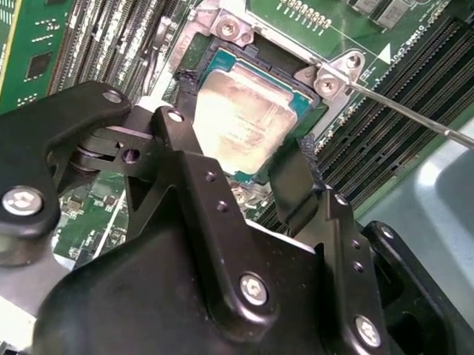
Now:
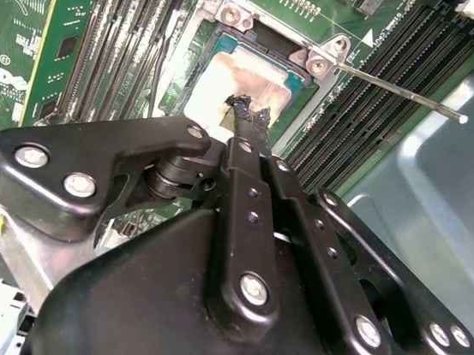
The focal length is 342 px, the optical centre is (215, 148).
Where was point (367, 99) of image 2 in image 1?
[382, 122]
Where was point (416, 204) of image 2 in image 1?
[438, 241]
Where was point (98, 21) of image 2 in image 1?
[76, 35]
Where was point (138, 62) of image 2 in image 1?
[123, 80]
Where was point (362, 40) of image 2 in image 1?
[378, 56]
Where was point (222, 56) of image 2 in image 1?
[218, 74]
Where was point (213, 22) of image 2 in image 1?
[208, 36]
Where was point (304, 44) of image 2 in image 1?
[312, 61]
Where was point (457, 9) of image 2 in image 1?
out of view
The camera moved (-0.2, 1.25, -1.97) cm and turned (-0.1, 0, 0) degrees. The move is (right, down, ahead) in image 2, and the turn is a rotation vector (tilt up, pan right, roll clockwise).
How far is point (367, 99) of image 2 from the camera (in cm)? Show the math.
In image 1: (382, 122)
Lens distortion: small
Corrected for the turn = (382, 122) rotated by (0.1, 0, 0) degrees = (382, 121)
Parallax in y = 121 − 99 = 22 px
Pixels from centre = 121 − 148 = -27 px
Depth = (focal length × move down − pixels from centre × move ahead) / parallax = (342 × 1.25 − (-27) × (-1.97)) / 22 = (427.5 − 53.19) / 22 = 374.31 / 22 = 17.0 cm
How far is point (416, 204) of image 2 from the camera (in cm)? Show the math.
In image 1: (438, 241)
Lens distortion: small
Corrected for the turn = (438, 241) rotated by (0.1, 0, 0) degrees = (438, 240)
Parallax in y = 240 − 204 = 36 px
Pixels from centre = 240 − 148 = 92 px
Depth = (focal length × move down − pixels from centre × move ahead) / parallax = (342 × 1.25 − 92 × (-1.97)) / 36 = (427.5 − (-181.24)) / 36 = 608.74 / 36 = 16.9 cm
